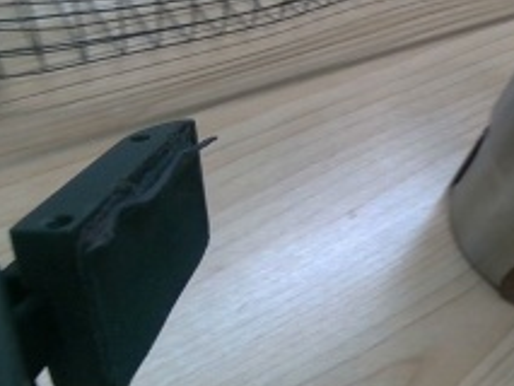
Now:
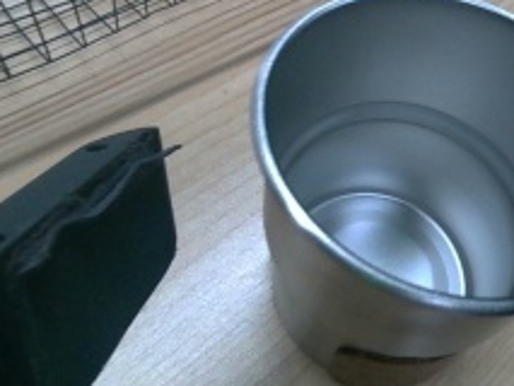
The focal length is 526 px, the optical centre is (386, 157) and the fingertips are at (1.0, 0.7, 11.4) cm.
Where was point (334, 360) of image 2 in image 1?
[509, 274]
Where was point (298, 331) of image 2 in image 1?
[478, 249]
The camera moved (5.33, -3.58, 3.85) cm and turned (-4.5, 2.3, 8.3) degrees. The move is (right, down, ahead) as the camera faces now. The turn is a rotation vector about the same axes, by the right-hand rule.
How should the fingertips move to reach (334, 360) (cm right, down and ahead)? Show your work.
Same point in image 1: (509, 274)
Lens distortion: small
Without the rotation = (509, 274) rotated by (4.5, -2.3, -8.3) degrees = (498, 214)
Disparity in x = 498 - 334 = 164 px
Pixels from centre = 498 - 386 = 112 px
Depth = (focal length * move right - pixels from centre * move ahead) / disparity = (526 * 5.33 - 112 * 3.85) / 164 = (2803.58 - 431.2) / 164 = 2372.38 / 164 = 14.5 cm
Right of the camera = (x - centre x) * depth / focal length = (334 - 386) * 14.5 / 526 = -1.4 cm
Down from the camera = (y - centre y) * depth / focal length = (360 - 157) * 14.5 / 526 = 5.6 cm
From the fingertips = (right, down, depth) - fingertips = (-1.4, 5.6, 14.5) - (1.0, 0.7, 11.4) = (-2.4, 4.9, 3.1) cm
Between the fingers? no
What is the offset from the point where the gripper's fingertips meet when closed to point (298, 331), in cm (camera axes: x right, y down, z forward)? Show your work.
Same point in image 1: (478, 249)
Lens distortion: small
Without the rotation = (478, 249) rotated by (4.5, -2.3, -8.3) degrees = (465, 194)
Disparity in x = 465 - 298 = 167 px
Pixels from centre = 465 - 386 = 79 px
Depth = (focal length * move right - pixels from centre * move ahead) / disparity = (526 * 5.33 - 79 * 3.85) / 167 = (2803.58 - 304.15) / 167 = 2499.43 / 167 = 15.0 cm
Right of the camera = (x - centre x) * depth / focal length = (298 - 386) * 15.0 / 526 = -2.5 cm
Down from the camera = (y - centre y) * depth / focal length = (331 - 157) * 15.0 / 526 = 5.0 cm
From the fingertips = (right, down, depth) - fingertips = (-2.5, 5.0, 15.0) - (1.0, 0.7, 11.4) = (-3.5, 4.3, 3.6) cm
Between the fingers? no
